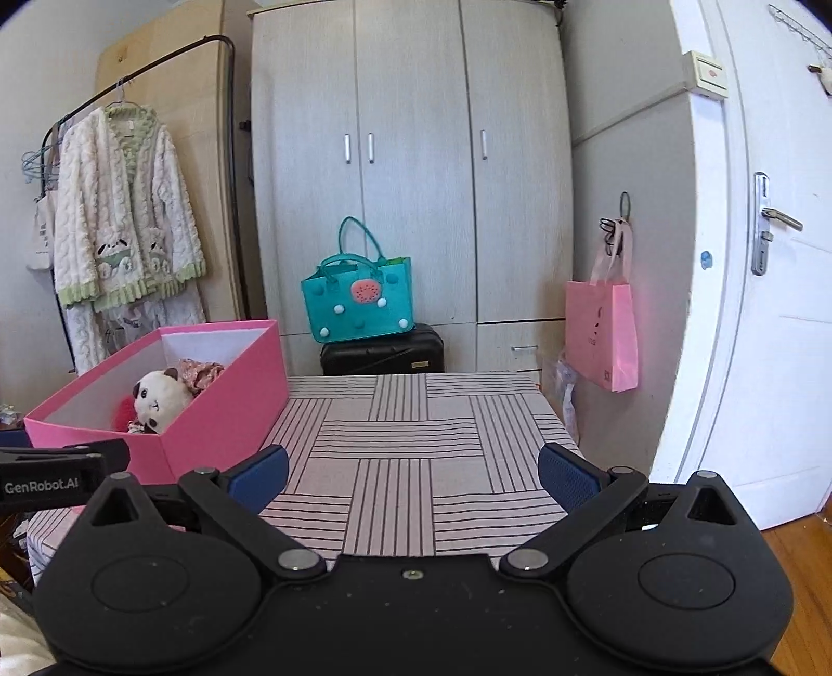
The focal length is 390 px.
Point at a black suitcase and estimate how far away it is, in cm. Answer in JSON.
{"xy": [382, 353], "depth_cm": 108.5}
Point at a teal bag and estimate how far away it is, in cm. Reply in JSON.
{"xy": [359, 301], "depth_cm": 105.6}
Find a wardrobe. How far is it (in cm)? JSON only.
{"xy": [411, 171], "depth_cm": 111.3}
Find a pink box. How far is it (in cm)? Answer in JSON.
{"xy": [219, 411], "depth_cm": 31.3}
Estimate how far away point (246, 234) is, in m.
1.358
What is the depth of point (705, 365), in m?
0.658
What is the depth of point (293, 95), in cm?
99.4
